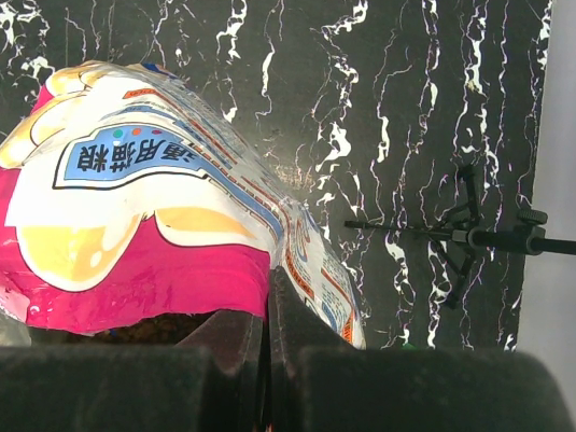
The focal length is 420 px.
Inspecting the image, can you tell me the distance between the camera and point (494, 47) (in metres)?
0.517

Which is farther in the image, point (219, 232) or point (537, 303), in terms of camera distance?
point (537, 303)

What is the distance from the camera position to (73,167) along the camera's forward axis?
0.511 ft

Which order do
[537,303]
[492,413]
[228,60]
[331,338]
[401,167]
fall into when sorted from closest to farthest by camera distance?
[492,413]
[331,338]
[228,60]
[401,167]
[537,303]

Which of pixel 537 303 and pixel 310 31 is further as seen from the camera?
pixel 537 303

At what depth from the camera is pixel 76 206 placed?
0.146 m

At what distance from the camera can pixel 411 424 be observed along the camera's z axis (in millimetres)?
30

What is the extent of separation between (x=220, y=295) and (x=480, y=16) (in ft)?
1.751

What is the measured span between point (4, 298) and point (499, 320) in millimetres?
540

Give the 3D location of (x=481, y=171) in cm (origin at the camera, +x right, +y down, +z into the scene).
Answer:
(23.4, -5.3, 51.7)

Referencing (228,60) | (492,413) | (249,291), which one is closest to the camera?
(492,413)

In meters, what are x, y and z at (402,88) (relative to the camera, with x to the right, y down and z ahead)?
(0.131, -0.146, 0.491)

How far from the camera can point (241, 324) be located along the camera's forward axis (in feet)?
0.299

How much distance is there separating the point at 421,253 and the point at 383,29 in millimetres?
261

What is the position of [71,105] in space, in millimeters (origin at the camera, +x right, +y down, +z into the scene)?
(-95, -49, 182)

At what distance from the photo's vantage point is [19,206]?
0.149 m

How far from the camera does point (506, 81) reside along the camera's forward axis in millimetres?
522

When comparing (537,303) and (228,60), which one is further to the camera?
(537,303)

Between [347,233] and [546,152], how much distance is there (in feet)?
0.916

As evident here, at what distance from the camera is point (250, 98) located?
45.1cm

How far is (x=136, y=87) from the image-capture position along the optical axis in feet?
0.610

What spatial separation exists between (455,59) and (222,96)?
281mm

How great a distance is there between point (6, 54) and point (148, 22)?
5.46 inches
